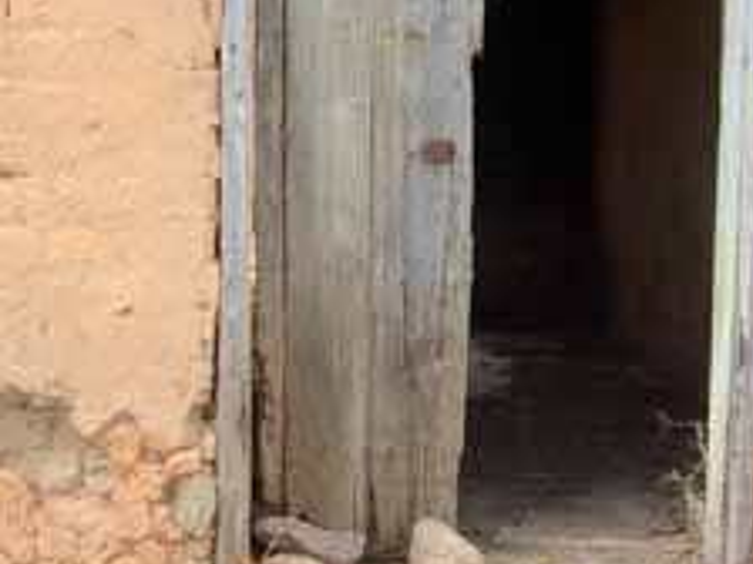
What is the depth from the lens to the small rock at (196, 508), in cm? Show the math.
Edges: (195, 472), (195, 537)
Physical size across the view ≈ 15.4 cm
Apparent size = 537 - 472 = 65 px
Focal length ≈ 1860 px
Distance from the camera = focal length * physical size / apparent size = 1860 * 15.4 / 65 = 440.7 cm
